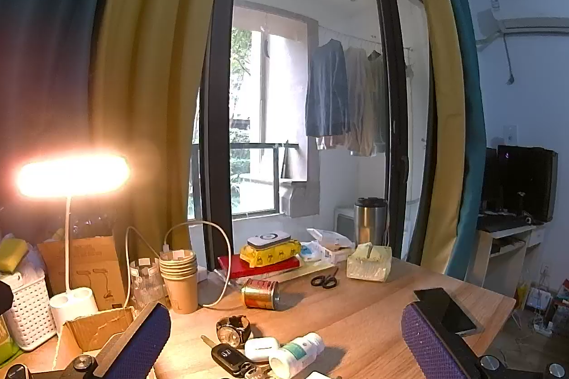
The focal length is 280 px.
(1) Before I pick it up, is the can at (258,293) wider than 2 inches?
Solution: Yes.
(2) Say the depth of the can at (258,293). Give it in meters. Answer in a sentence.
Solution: From where the picture was taken, the can at (258,293) is about 0.505 meters away.
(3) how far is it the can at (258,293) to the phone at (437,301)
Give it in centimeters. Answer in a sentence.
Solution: A string stretched from the can at (258,293) to the phone at (437,301) would measure 35.3 centimeters.
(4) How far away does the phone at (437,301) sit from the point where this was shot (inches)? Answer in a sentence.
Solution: The distance between the lens and the phone at (437,301) is 18.9 inches.
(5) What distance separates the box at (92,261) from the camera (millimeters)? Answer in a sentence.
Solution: The camera sees the box at (92,261) at a depth of 423 millimeters.
